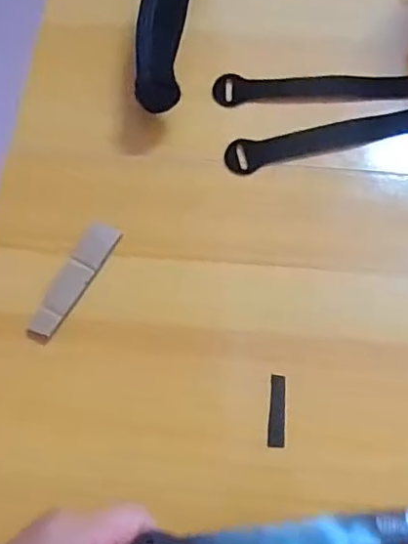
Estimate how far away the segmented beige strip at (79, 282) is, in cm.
37.4
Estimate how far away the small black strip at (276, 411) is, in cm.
35.3
